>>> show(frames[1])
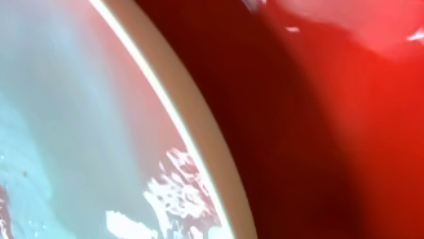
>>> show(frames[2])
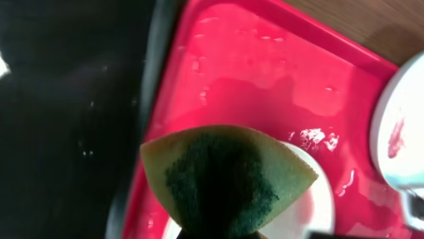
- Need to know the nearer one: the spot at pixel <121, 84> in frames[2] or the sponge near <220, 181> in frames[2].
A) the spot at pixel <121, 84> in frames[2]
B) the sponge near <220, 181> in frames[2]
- B) the sponge near <220, 181> in frames[2]
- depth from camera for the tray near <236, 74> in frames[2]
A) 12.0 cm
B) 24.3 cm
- B) 24.3 cm
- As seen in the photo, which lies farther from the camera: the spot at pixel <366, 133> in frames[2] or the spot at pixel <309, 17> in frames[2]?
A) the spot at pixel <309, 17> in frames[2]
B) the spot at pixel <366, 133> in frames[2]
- B) the spot at pixel <366, 133> in frames[2]
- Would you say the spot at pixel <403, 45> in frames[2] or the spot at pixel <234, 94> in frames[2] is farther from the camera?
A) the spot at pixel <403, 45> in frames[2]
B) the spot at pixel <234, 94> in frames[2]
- A) the spot at pixel <403, 45> in frames[2]
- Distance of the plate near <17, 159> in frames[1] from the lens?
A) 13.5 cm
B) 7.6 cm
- A) 13.5 cm
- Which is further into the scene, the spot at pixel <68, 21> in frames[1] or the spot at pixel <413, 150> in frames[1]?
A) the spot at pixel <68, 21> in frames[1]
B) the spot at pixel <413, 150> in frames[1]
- A) the spot at pixel <68, 21> in frames[1]
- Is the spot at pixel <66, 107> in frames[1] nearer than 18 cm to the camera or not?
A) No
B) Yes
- B) Yes
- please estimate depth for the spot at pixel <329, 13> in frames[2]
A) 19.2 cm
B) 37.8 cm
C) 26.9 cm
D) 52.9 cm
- C) 26.9 cm
